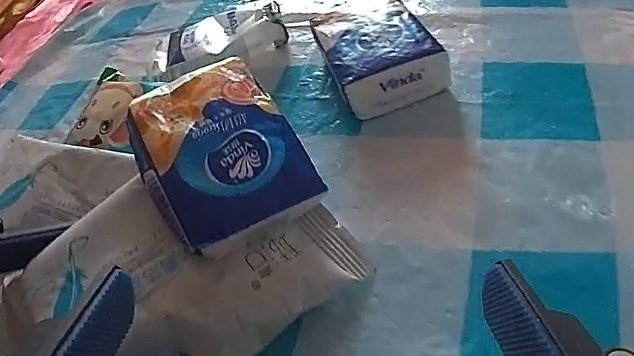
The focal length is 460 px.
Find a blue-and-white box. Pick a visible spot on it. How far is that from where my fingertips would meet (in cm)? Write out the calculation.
Where the fingertips would meet: at (317, 271), depth ≈ 12.9 cm
Blue-and-white box: at (385, 60), depth ≈ 21.1 cm
Ahead = object depth - fingertip depth = 21.1 - 12.9 = 8.2 cm
Right of the fingertips ≈ 3.2 cm
Down from the fingertips ≈ -7.5 cm
Total distance = sqrt(ahead^2 + right^2 + down^2) = sqrt(8.2^2 + 3.2^2 + (-7.5)^2) = 11.6 cm
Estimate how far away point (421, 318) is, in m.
0.150
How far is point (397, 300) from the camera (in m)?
0.158
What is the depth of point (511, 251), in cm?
15.8
